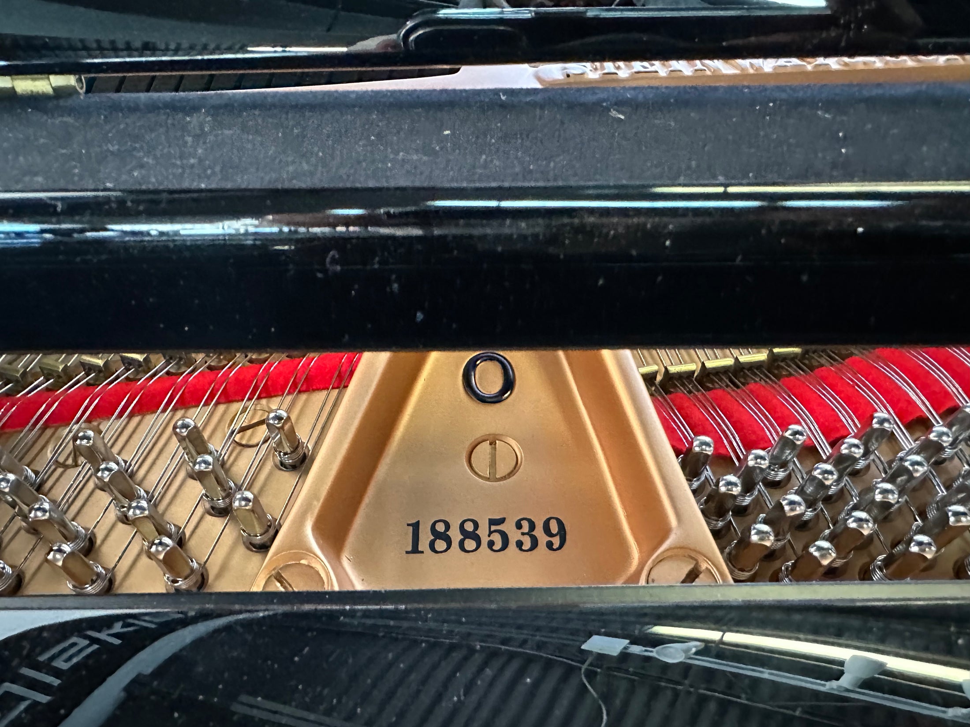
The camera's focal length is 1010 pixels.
Measured along its longest side, the piano plate serial number is about 3.7 cm.
The physical width of the tuning pin at (901, 560) comes out to 0.8 cm.
Along the camera's viewing axis, the piano plate serial number is 25.0 cm out.
